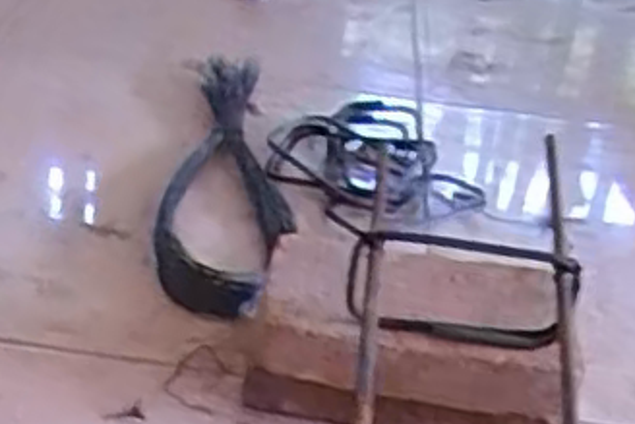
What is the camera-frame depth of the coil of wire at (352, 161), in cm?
108.1
